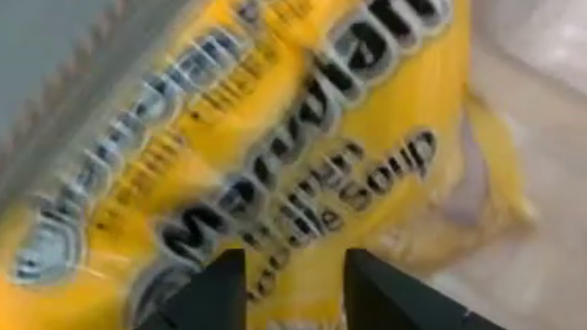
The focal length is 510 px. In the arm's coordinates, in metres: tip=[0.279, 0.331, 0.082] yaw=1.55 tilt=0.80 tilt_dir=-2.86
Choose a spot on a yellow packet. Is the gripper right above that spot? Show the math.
Yellow packet: at (257, 165)
Spot straight below the gripper: (303, 283)
Gap right in the picture ≈ -0.004 m
Gap up in the picture ≈ 0.020 m
Picture right, in the arm's axes = (cos(yaw), sin(yaw)) = (cos(1.55), sin(1.55)) = (0.021, 1.000)
Picture up, in the arm's axes = (-sin(yaw), cos(yaw)) = (-1.000, 0.021)
Move = gap right · picture right + gap up · picture up = -0.004 · (0.021, 1.000) + 0.020 · (-1.000, 0.021) = (-0.020, -0.004) m
Goal = tip + move = (0.279, 0.331) + (-0.020, -0.004) = (0.259, 0.327) m
Distance to move = √((-0.020)² + (-0.004)²) = 0.02040 m
Lined up (within 0.02 m)? 0.02040 ≥ 0.02, so no
